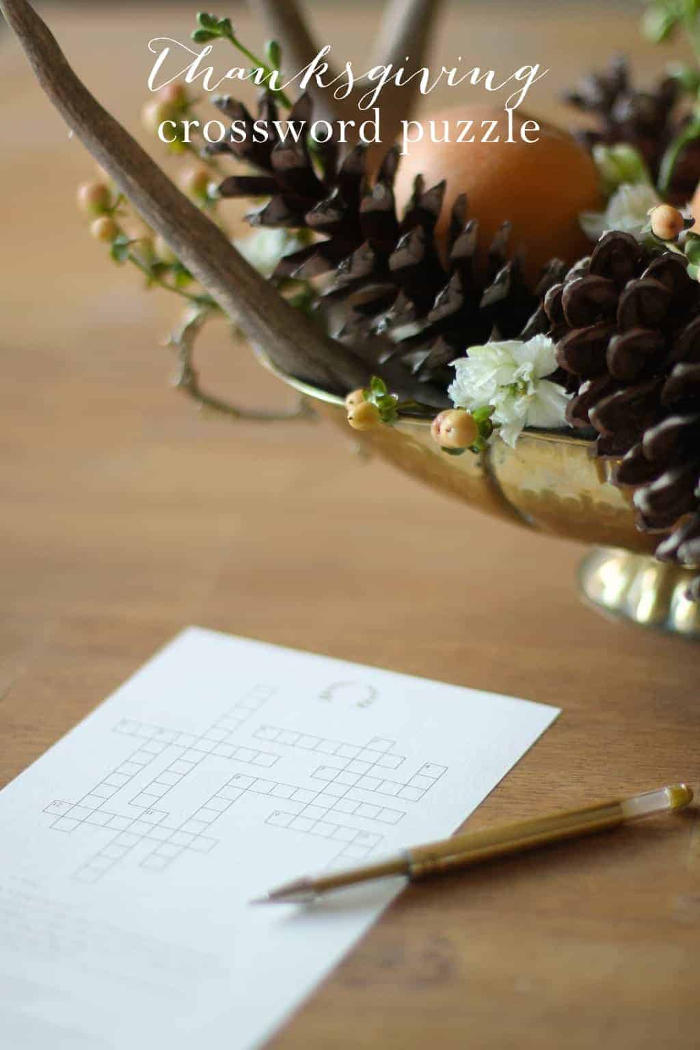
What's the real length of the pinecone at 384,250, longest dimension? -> Around 5.7 inches, longest side.
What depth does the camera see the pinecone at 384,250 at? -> That's 26.9 inches.
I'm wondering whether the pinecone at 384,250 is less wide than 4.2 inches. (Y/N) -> Y
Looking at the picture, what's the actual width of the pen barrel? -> 0.3 inches or so.
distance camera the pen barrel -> I'd estimate 24.5 inches.
